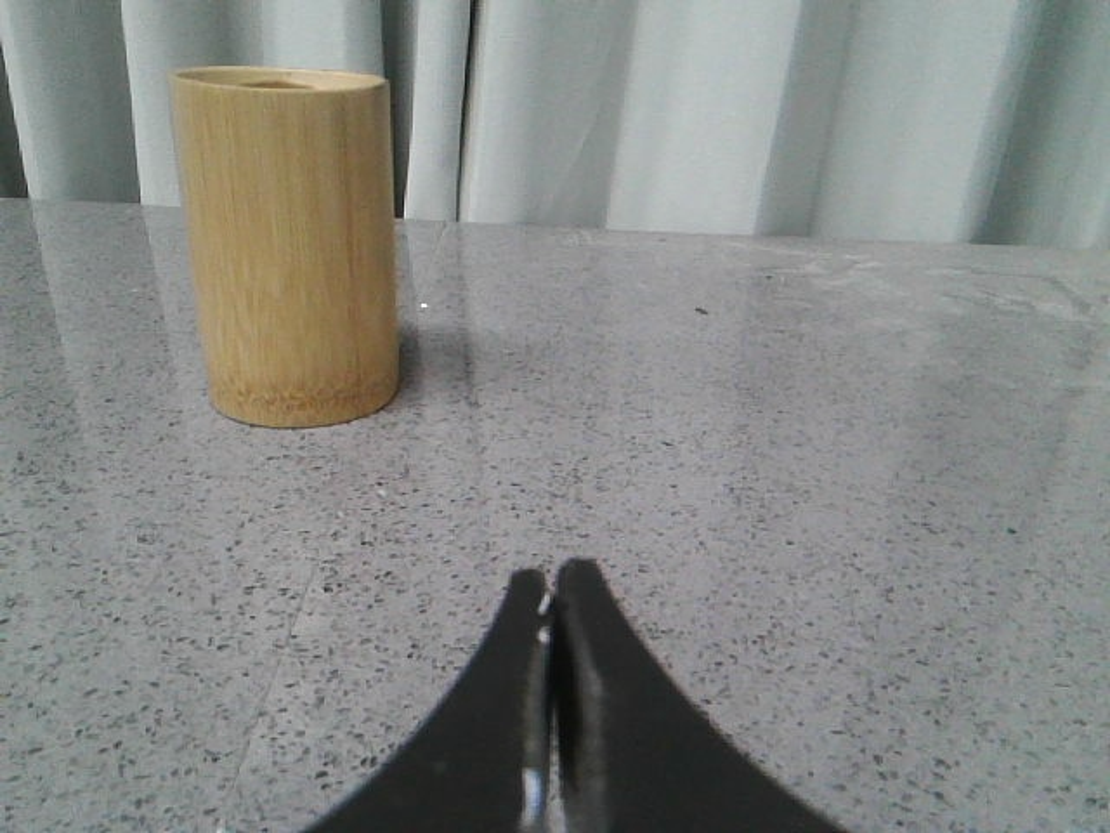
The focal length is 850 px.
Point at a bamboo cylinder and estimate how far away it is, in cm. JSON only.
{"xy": [283, 148], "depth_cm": 29.3}
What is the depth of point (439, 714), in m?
0.078
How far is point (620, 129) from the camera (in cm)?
68.5
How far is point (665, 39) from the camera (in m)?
0.649
